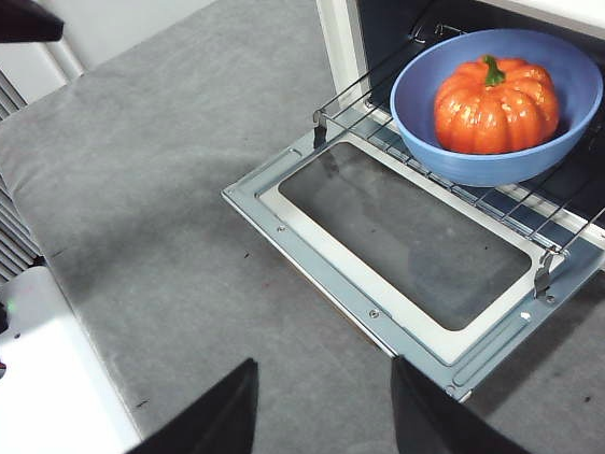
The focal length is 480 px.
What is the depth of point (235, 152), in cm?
55.8
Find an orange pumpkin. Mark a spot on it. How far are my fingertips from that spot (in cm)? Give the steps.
Where the fingertips would meet: pixel (325, 372), depth ≈ 12.3 cm
Orange pumpkin: pixel (496, 107), depth ≈ 31.3 cm
Ahead = object depth − fingertip depth = 31.3 − 12.3 = 19.0 cm
Right of the fingertips ≈ 11.1 cm
Down from the fingertips ≈ -12.6 cm
Total distance = √(ahead² + right² + down²) = √(19.0² + 11.1² + (-12.6)²) = 25.4 cm
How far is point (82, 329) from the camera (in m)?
0.449
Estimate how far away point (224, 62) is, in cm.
68.0
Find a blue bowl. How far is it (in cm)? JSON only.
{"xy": [575, 74], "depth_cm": 31.4}
